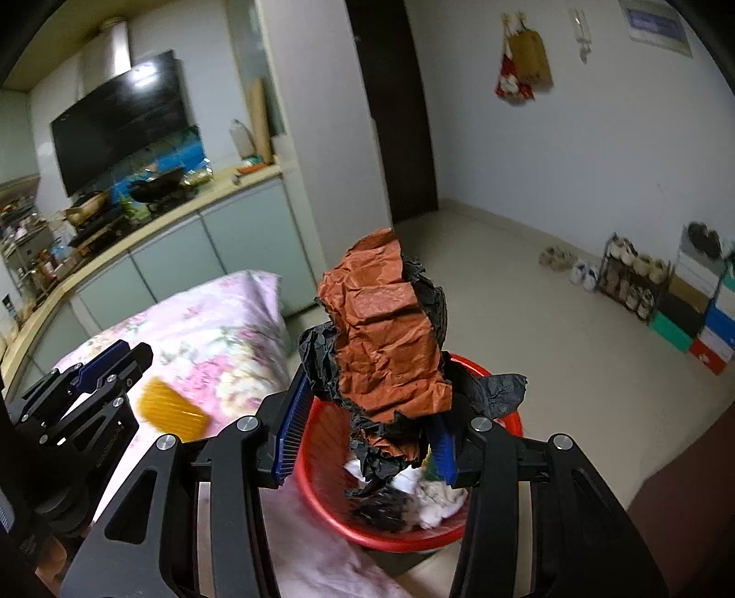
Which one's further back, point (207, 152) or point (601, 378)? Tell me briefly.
In this photo, of point (207, 152) and point (601, 378), the more distant one is point (207, 152).
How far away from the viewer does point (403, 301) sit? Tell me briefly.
The camera is separated from point (403, 301) by 0.07m.
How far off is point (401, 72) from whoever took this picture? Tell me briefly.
The range from the camera to point (401, 72) is 1.58m.
